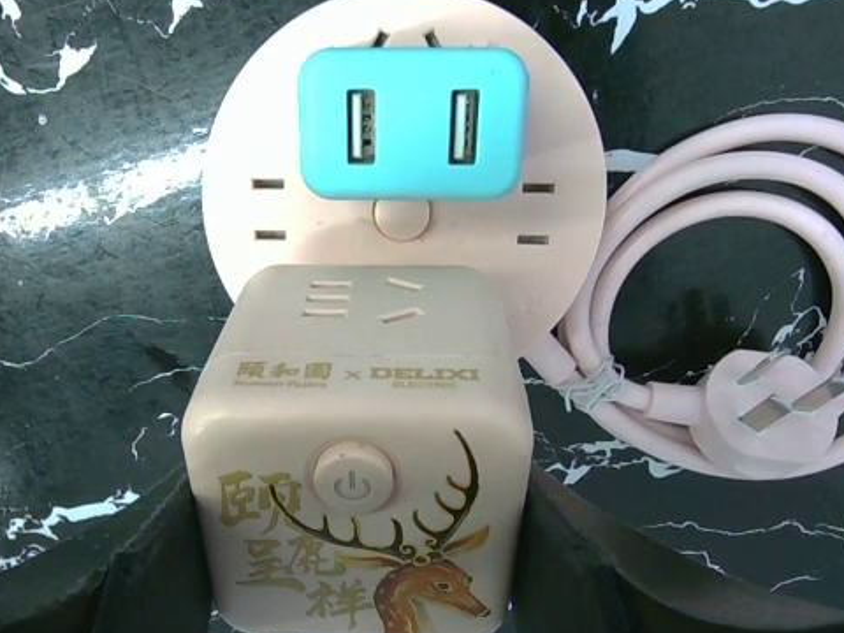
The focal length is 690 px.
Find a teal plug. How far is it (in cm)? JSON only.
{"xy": [410, 120], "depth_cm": 12.0}
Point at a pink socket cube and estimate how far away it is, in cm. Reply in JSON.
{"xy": [354, 477], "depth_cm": 10.7}
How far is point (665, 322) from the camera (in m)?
0.21
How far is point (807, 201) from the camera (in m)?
0.19
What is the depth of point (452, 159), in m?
0.12
